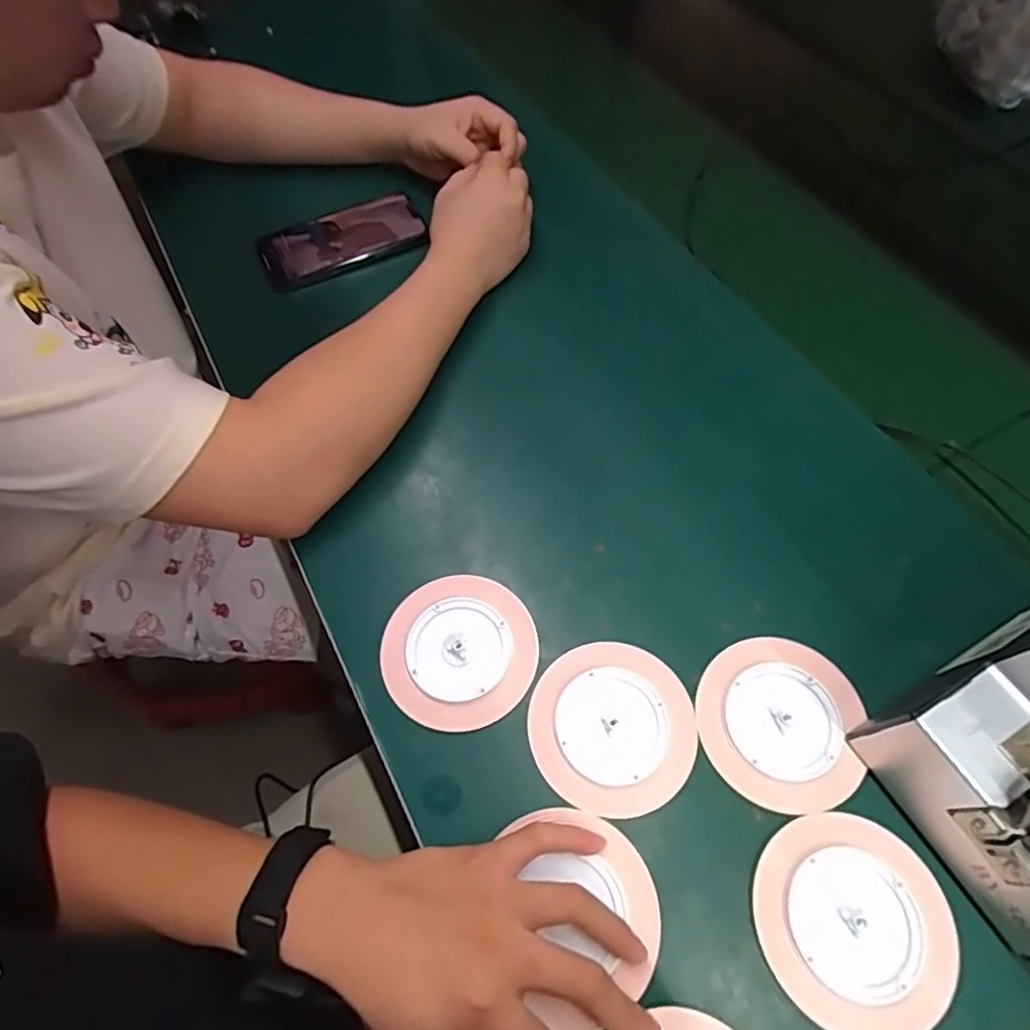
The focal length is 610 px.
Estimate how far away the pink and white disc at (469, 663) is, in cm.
40.2
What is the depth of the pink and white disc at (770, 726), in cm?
37.4
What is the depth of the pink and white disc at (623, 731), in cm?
37.4
